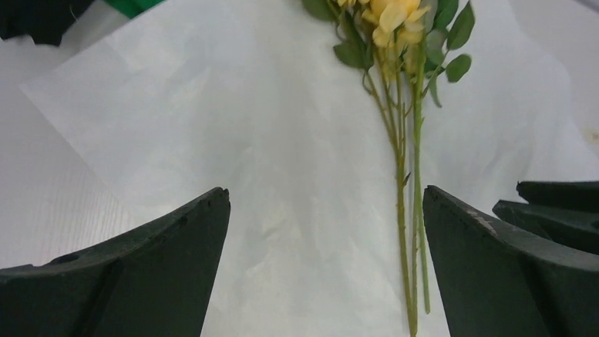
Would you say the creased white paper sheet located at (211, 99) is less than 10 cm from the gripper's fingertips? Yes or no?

no

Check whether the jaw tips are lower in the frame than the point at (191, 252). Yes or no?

no

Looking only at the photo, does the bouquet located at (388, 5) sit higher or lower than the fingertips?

higher

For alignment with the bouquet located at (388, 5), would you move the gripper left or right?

right

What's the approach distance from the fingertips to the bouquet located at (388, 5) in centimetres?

22.4 cm

